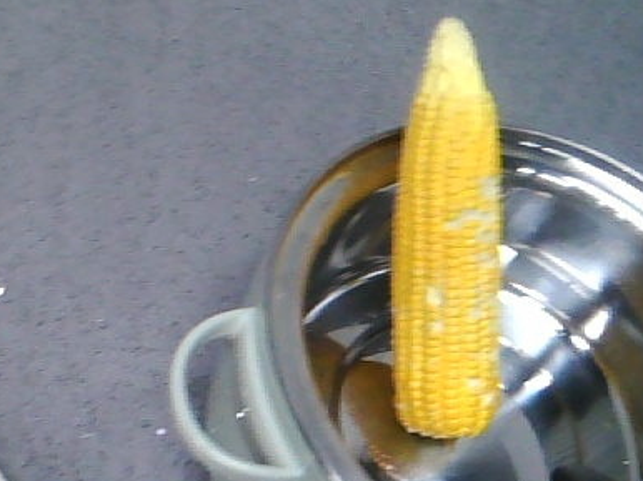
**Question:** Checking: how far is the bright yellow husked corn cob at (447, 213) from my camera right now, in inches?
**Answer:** 14 in

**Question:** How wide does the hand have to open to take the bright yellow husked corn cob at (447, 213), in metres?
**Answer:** 0.05 m

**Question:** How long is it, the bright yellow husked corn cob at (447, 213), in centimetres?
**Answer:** 18 cm

